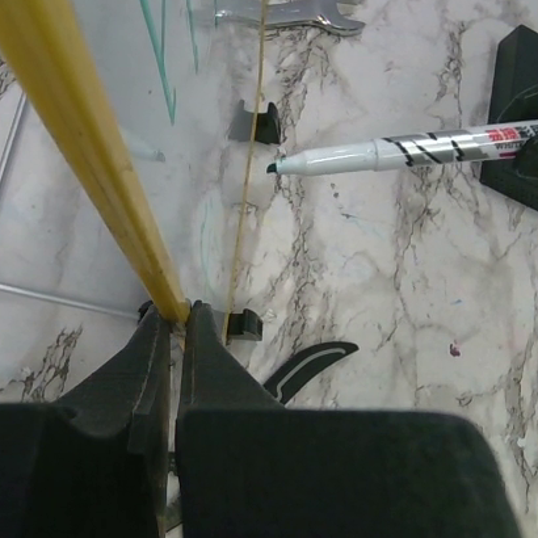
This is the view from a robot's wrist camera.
- State the lateral offset of the marker @ (499, 141) with respect to the gripper tips. Use millimeters.
- Right: 92 millimeters
- What is the projected distance from the fingertips to the marker @ (499, 141) along the approach direction (millimeters)?
- About 38 millimeters
